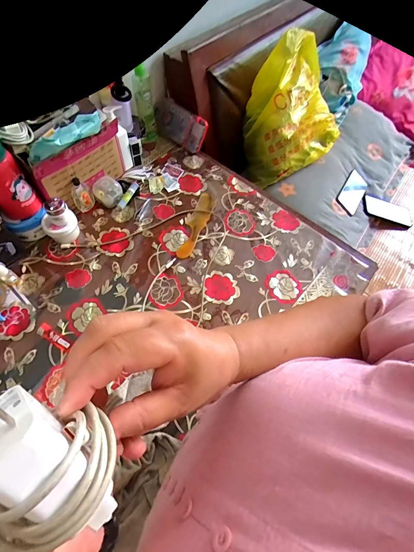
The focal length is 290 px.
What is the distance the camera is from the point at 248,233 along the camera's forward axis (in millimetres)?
673

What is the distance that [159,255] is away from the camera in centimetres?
64.4

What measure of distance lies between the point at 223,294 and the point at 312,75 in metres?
0.679

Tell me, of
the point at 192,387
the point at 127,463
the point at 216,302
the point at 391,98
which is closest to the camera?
the point at 192,387

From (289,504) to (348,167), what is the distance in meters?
0.987

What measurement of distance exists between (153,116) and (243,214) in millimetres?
355

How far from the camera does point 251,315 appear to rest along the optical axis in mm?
586

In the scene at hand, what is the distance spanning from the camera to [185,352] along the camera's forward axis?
0.575ft

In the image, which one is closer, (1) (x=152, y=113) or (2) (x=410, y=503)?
(2) (x=410, y=503)

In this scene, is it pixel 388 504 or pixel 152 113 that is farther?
pixel 152 113

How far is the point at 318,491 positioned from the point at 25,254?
25.98 inches

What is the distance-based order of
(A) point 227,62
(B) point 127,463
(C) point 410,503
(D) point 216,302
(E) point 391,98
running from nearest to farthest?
(C) point 410,503, (B) point 127,463, (D) point 216,302, (A) point 227,62, (E) point 391,98

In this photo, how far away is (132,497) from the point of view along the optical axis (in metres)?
0.429

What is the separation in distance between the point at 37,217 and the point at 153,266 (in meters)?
0.257

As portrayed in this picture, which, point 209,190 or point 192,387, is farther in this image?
point 209,190

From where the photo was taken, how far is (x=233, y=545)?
0.521 feet

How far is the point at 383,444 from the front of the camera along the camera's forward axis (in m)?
0.156

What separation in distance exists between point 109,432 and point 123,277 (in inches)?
18.94

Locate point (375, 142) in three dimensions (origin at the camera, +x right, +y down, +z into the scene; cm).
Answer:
(53.9, -42.9, 92.7)

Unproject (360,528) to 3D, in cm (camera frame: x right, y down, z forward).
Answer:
(7.2, 11.8, 13.6)

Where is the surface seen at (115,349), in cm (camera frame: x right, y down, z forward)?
(-4.9, 4.0, 15.7)

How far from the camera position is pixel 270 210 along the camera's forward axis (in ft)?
2.340

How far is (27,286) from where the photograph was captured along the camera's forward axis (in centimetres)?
58.8
